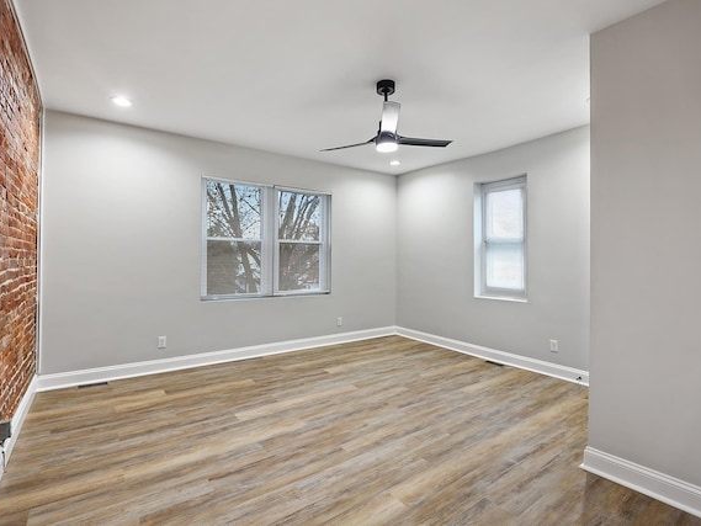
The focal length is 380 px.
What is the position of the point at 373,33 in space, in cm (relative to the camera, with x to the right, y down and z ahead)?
(14, -140, 234)

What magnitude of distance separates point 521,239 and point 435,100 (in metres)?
2.16

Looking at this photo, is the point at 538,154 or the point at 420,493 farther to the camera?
the point at 538,154

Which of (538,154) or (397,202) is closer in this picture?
(538,154)

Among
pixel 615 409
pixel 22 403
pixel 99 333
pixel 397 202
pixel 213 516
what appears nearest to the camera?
pixel 213 516

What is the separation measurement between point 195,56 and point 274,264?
2760mm

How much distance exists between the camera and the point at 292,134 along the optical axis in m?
4.20

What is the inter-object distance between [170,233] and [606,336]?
4035 mm

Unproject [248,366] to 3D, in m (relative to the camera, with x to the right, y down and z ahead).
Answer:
(-1.16, 1.17, 4.34)

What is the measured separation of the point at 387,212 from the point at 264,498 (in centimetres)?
464

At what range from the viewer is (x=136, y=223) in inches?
157

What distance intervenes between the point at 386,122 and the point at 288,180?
92.6 inches

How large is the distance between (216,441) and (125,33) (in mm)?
2681

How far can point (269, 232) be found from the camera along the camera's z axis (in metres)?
4.94

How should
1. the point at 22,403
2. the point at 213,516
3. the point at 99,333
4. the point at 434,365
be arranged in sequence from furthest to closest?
the point at 434,365 → the point at 99,333 → the point at 22,403 → the point at 213,516

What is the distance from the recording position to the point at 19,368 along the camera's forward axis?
107 inches

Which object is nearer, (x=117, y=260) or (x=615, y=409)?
(x=615, y=409)

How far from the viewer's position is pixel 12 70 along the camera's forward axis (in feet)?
7.37

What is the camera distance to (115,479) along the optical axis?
2.14 metres

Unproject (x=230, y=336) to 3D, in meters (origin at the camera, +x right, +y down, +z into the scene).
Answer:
(-1.43, 0.89, 4.58)

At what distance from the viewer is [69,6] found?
2.10 metres

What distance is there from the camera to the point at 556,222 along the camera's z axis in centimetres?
417

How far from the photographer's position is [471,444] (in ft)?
8.60
